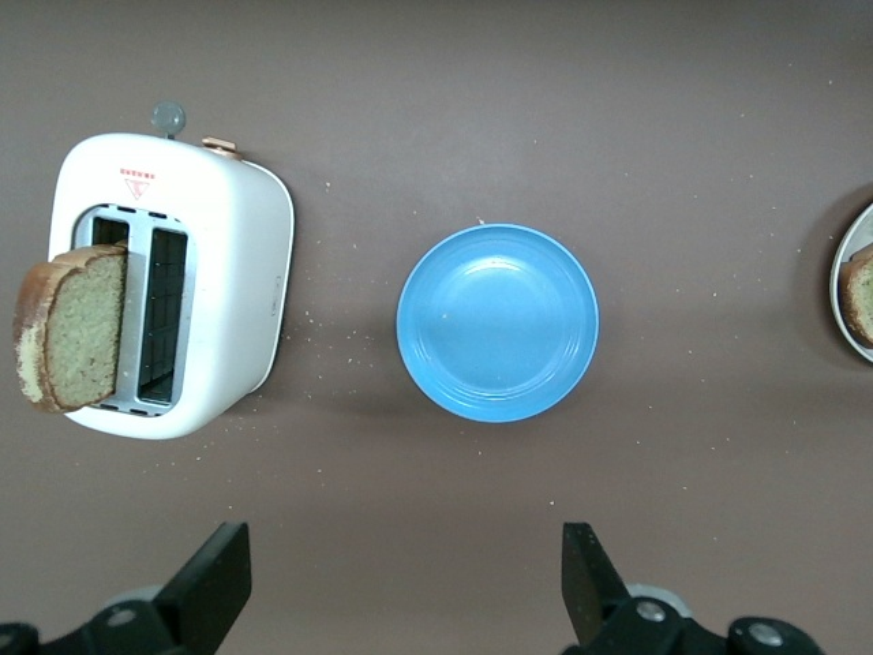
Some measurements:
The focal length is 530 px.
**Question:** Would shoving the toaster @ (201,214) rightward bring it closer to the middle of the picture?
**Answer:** Yes

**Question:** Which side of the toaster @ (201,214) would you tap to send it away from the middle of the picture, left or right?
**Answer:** Right

